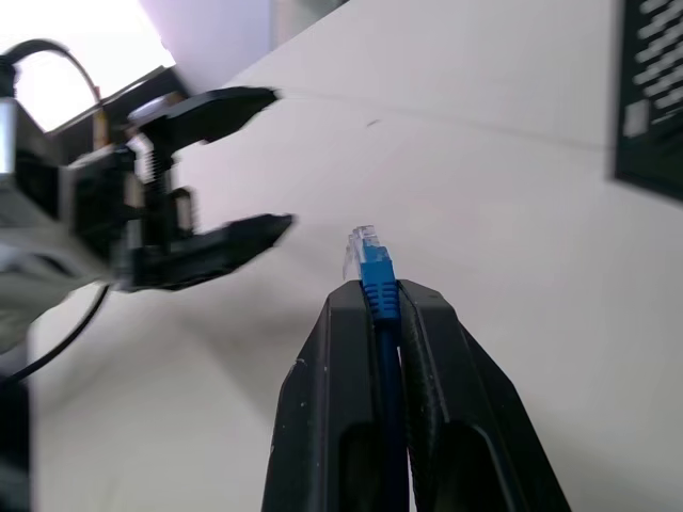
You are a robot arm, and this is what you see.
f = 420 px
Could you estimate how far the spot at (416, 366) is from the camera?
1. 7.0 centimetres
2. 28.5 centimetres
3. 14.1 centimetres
1.
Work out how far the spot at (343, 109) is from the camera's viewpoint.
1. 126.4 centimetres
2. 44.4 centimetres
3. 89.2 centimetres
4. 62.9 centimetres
2.
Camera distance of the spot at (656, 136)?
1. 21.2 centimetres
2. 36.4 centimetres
1.
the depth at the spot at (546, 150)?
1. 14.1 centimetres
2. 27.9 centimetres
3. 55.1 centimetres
2.
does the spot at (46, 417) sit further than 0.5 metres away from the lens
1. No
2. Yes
1.
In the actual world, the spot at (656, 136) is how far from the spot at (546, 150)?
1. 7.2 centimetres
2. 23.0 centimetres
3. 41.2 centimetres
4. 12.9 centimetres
1.
